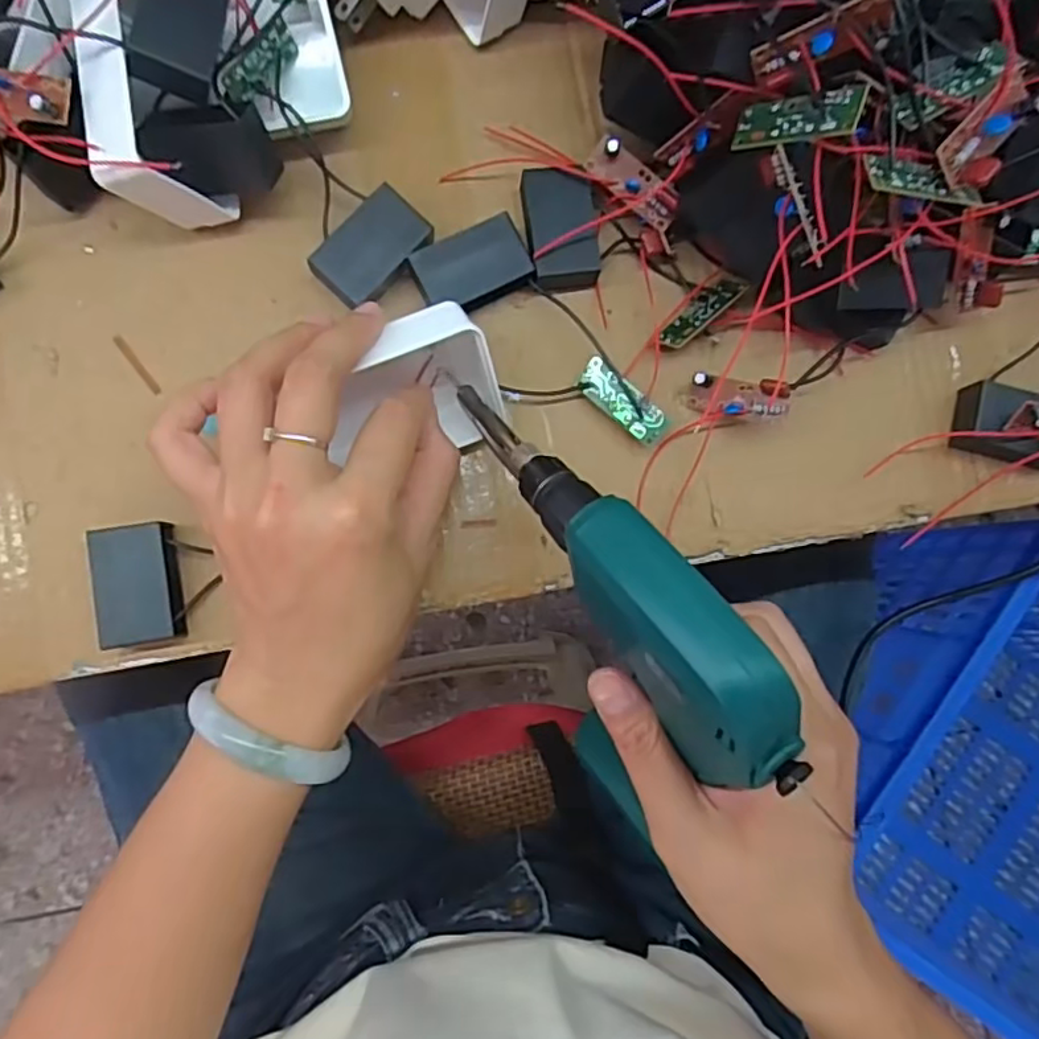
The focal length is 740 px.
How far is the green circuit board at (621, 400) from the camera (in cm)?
32.6
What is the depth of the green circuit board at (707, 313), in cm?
32.5
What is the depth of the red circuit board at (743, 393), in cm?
32.1
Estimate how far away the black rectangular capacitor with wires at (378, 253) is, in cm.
31.9
